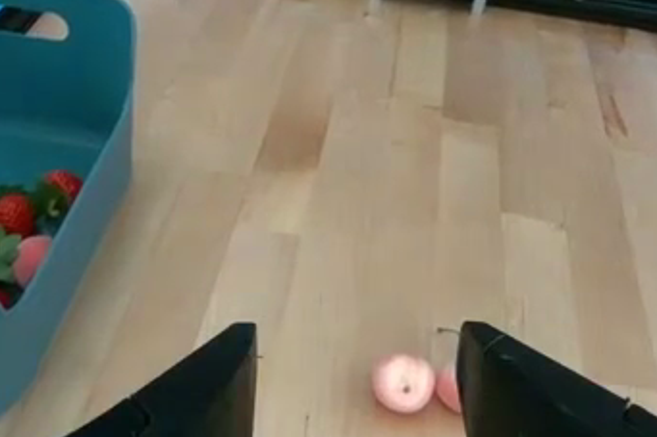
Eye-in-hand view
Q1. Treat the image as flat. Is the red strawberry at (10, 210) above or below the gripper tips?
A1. The red strawberry at (10, 210) appears above the gripper tips in the image.

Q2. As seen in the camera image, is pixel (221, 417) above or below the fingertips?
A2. Pixel (221, 417) appears below the fingertips in the camera image.

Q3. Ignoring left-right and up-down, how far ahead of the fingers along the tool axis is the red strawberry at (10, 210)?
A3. Estimated 27.5 cm.

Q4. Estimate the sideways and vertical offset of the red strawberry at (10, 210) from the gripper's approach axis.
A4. Move 19.5 cm to the left and 5.7 cm down.

